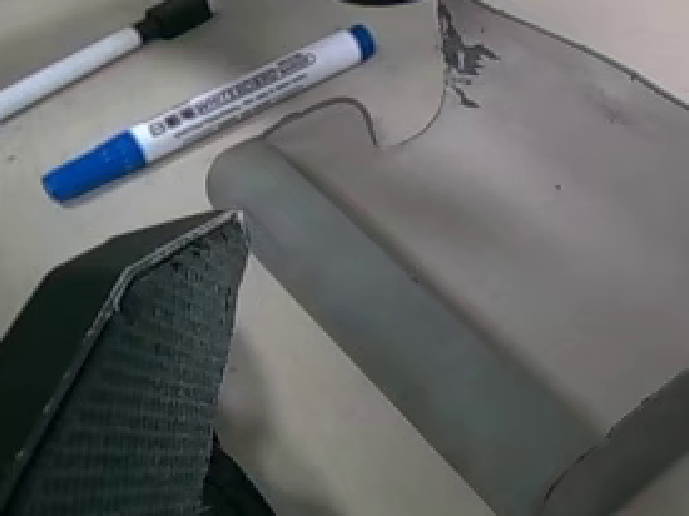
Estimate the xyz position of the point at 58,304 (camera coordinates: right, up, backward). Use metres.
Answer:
(-0.021, -0.003, -0.078)

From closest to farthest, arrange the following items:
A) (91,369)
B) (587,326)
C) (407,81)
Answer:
1. (91,369)
2. (587,326)
3. (407,81)

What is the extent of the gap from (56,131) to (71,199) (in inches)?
1.71

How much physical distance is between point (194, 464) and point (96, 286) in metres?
0.021

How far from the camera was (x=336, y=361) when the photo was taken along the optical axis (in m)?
0.249

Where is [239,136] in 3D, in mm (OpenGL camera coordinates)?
(-34, 41, -333)

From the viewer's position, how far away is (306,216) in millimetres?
269

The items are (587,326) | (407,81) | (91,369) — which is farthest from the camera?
(407,81)

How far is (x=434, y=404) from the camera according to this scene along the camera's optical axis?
0.735 feet

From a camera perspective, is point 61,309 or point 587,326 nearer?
point 61,309

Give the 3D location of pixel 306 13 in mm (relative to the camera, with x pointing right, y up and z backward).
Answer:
(-14, 96, -389)

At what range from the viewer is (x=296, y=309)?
0.267 metres

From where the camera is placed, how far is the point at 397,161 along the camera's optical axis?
0.300 m

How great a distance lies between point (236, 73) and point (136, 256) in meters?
0.289

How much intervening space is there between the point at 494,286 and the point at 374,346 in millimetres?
36

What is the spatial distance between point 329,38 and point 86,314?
288 mm

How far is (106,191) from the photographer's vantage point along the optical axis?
1.053ft

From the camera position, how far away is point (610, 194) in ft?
0.843

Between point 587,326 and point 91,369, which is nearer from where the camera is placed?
point 91,369

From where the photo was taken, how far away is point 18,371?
0.071 metres

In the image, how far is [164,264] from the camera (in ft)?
0.276

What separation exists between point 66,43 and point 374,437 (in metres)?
0.244

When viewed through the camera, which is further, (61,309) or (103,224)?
(103,224)
